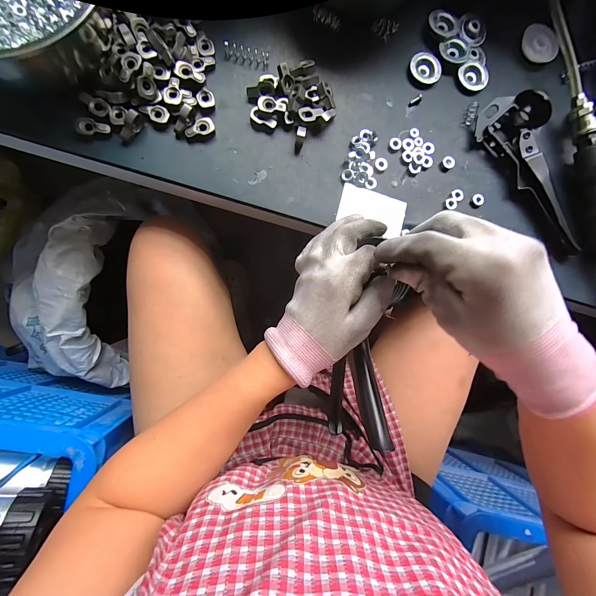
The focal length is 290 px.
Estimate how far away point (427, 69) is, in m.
0.345
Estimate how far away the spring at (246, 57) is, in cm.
31.4
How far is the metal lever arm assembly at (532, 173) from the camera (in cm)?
34.4
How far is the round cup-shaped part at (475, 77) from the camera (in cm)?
35.8
